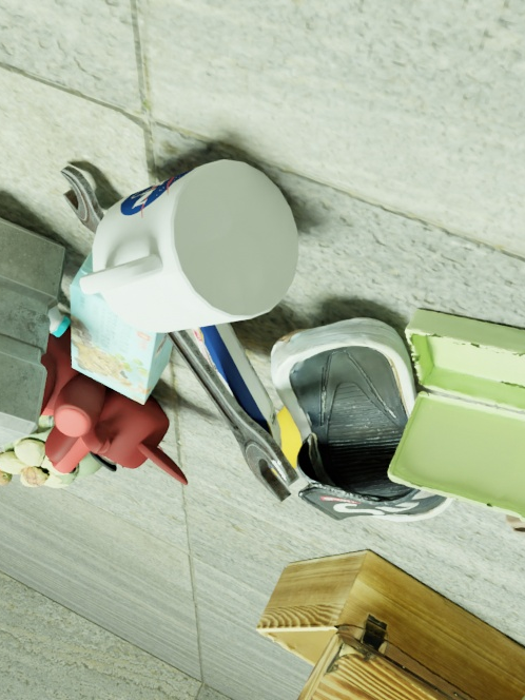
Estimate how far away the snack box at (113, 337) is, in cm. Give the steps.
Opposite edges: (69, 287), (159, 379)
Real size ≈ 10.5 cm
Size in pixels = √((159 − 69)² + (379 − 287)²) = 129 px
Focal length ≈ 970 px
Depth = focal length × real size ÷ size in pixels = 970 × 10.5 ÷ 129 = 79.0 cm
